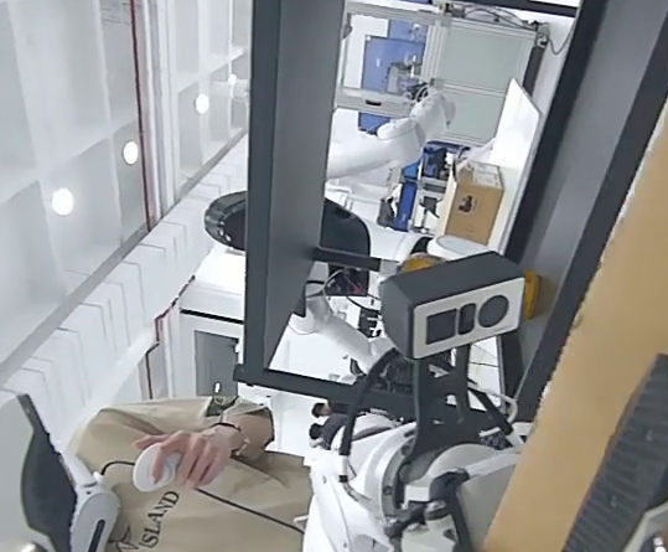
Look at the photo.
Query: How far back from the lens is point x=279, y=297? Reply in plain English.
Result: The depth is 70.0 centimetres.
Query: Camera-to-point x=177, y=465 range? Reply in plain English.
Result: Depth: 83.9 centimetres.
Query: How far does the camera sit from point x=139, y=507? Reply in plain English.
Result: Its depth is about 88.4 centimetres.
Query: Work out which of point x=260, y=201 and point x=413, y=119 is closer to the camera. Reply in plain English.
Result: point x=260, y=201
